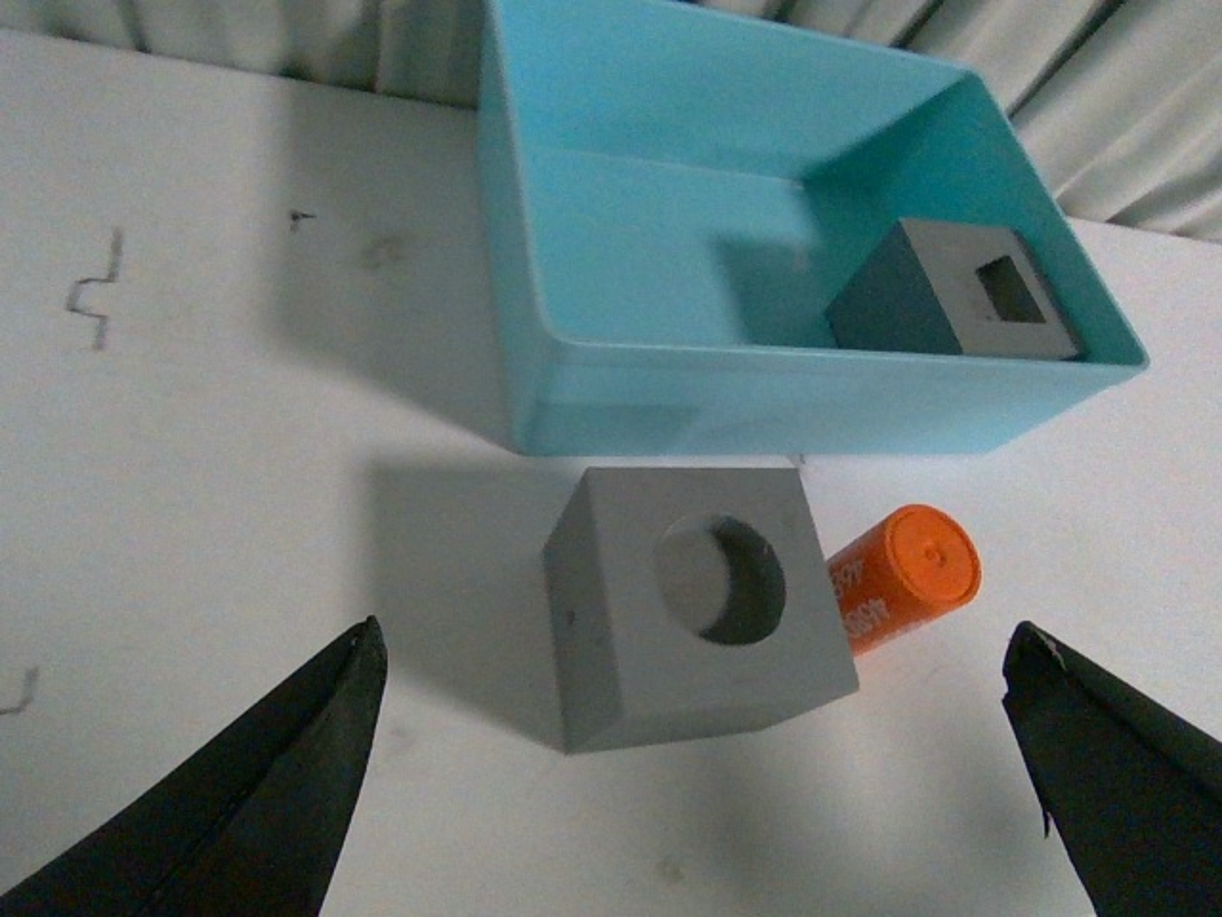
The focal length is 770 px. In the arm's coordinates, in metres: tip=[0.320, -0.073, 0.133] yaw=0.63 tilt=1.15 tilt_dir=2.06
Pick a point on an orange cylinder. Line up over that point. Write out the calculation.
Orange cylinder: at (909, 572)
Where the gripper would land: (449, 854)
Gap right in the picture: about 0.153 m
Gap up in the picture: about 0.095 m
Picture right, in the arm's axes = (cos(yaw), sin(yaw)) = (cos(0.63), sin(0.63)) = (0.808, 0.589)
Picture up, in the arm's axes = (-sin(yaw), cos(yaw)) = (-0.589, 0.808)
Move = gap right * picture right + gap up * picture up = 0.153 * (0.808, 0.589) + 0.095 * (-0.589, 0.808) = (0.068, 0.167) m
Target = tip + move = (0.320, -0.073) + (0.068, 0.167) = (0.388, 0.094) m
Length of the move = sqrt(0.068^2 + 0.167^2) = 0.180 m
Lined up to begin with (within 0.02 m)? 0.180 >= 0.02, so no
